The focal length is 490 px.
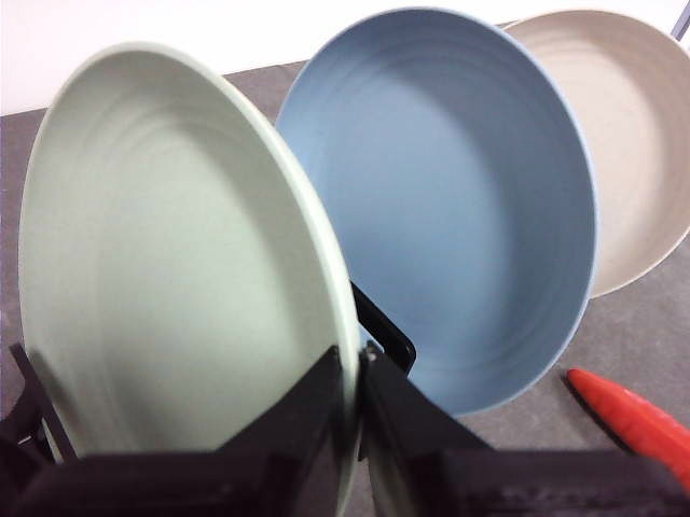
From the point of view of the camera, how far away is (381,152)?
0.28m

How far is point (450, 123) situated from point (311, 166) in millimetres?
98

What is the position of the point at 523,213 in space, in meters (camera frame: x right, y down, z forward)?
(0.077, -0.021, 0.223)

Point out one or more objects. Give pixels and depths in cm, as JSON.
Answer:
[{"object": "green plate", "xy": [163, 281], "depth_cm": 17.8}]

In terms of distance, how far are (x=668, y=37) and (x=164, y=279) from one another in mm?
324

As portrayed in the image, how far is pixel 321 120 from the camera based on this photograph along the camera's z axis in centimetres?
29.5

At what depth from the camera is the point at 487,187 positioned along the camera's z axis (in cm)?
24.0

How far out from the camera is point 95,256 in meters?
0.20

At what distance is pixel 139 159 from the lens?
6.84 inches

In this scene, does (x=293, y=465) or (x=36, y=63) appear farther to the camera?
(x=36, y=63)

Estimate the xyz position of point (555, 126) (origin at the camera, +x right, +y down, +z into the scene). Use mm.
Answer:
(79, -52, 192)

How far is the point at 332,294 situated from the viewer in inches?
4.61

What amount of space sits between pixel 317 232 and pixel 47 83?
18.57 inches

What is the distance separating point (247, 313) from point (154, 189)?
58 mm

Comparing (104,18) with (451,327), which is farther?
(104,18)

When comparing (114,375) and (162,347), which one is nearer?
(162,347)

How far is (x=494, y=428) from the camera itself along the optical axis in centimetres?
30.5

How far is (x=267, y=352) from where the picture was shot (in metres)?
0.15
